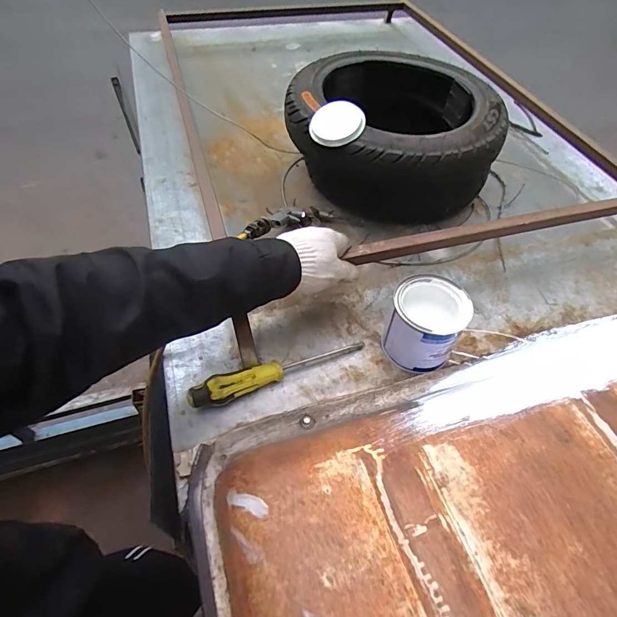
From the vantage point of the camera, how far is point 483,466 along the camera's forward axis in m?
0.38

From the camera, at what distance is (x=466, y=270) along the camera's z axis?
2.082 feet

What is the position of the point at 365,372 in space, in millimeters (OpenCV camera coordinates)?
(73, 83, 516)

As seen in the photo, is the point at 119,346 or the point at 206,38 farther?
the point at 206,38

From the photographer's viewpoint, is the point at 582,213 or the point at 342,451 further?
the point at 582,213

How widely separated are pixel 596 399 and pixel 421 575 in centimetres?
26.4

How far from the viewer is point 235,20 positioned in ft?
3.52

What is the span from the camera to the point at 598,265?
656mm

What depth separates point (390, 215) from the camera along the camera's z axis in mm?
657

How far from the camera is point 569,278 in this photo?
0.64m

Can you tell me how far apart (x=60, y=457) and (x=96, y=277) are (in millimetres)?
1306

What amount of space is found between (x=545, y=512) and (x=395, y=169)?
1.469 feet

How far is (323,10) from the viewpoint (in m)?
1.16

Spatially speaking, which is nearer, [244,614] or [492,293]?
[244,614]

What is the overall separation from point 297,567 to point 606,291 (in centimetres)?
60.3

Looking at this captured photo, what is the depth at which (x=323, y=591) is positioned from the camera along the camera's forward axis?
1.049 ft

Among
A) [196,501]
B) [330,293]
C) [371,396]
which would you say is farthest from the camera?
[330,293]

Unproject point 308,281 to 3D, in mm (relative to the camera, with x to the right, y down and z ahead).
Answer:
(0, -31, 462)

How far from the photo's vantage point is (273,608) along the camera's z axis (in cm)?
32.2

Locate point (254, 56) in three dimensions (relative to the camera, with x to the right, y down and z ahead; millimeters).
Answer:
(-148, -690, 1097)

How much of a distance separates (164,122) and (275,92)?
397mm

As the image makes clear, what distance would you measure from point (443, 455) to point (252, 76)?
1065 mm

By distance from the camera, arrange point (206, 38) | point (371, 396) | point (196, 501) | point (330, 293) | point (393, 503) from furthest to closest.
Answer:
point (206, 38) > point (330, 293) > point (371, 396) > point (196, 501) > point (393, 503)
